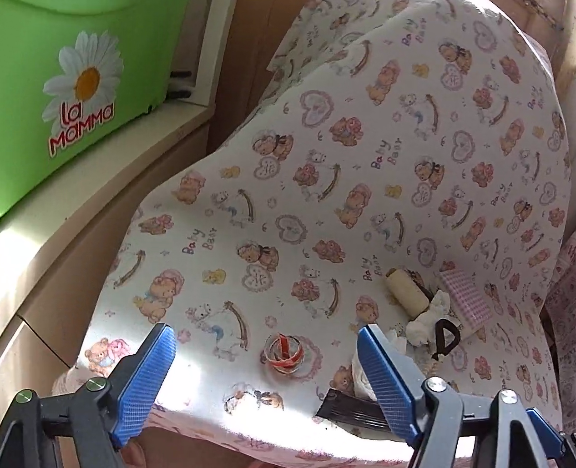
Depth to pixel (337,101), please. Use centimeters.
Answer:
22.5
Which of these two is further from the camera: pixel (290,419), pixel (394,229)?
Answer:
pixel (394,229)
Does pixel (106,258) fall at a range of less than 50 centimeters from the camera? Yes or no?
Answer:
yes
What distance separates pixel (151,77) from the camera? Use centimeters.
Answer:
29.8
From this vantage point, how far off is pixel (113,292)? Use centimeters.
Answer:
17.3
